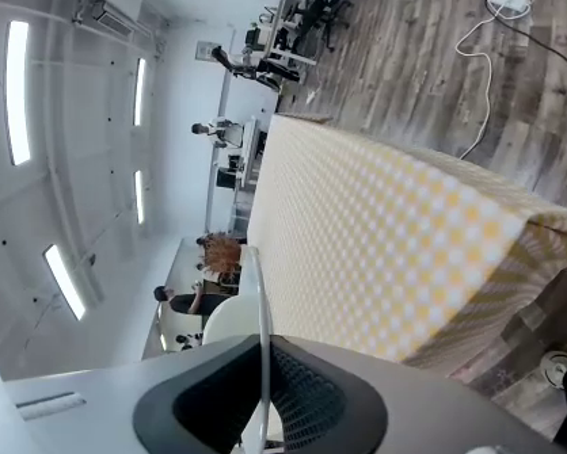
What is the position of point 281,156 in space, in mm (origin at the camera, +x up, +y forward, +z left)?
(265, 749, 6)

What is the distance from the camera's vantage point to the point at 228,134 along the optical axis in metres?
3.311

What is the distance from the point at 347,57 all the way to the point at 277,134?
1.744 metres

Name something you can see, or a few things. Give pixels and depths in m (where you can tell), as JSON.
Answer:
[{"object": "table", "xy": [376, 235], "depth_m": 0.224}, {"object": "plate", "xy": [259, 316]}]

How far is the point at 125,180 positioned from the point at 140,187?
1.839 ft

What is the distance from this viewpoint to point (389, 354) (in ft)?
0.559

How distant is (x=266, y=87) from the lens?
4.242 meters

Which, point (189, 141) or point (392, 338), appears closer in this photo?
point (392, 338)

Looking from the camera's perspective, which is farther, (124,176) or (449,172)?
(124,176)

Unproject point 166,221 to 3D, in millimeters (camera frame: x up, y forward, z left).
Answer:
(168, 5408, 3388)

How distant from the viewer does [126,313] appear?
3.174 m

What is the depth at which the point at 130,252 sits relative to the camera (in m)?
4.460

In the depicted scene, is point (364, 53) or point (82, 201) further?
point (82, 201)

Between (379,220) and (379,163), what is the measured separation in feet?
0.225

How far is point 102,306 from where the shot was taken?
305.7 centimetres

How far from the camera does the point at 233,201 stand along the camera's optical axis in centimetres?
517.2

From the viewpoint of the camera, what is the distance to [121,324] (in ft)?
9.678

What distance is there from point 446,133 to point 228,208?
5.314 meters
